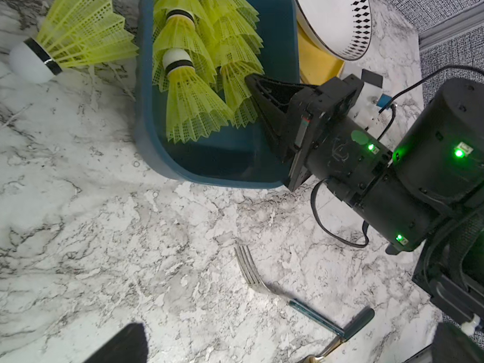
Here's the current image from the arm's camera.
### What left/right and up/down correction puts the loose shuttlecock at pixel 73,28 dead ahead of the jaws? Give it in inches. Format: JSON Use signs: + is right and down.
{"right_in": -5.9, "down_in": -3.1}

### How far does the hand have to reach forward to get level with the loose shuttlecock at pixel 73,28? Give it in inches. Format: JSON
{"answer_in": 6.6}

